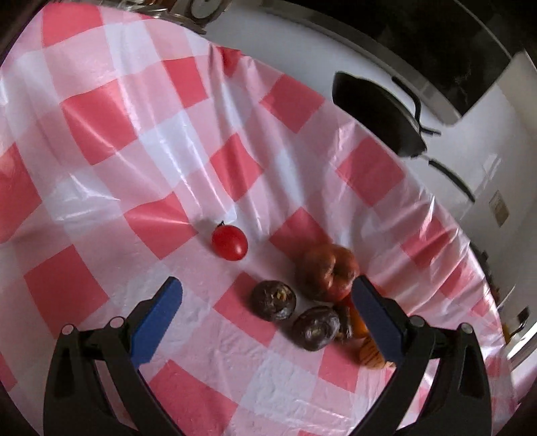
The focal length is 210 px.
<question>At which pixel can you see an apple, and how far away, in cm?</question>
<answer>(331, 270), 18.6 cm</answer>
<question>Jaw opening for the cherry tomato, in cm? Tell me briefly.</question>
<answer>Close to 3.7 cm.</answer>
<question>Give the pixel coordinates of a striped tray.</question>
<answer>I'd need a view that shows the striped tray, and this one doesn't.</answer>
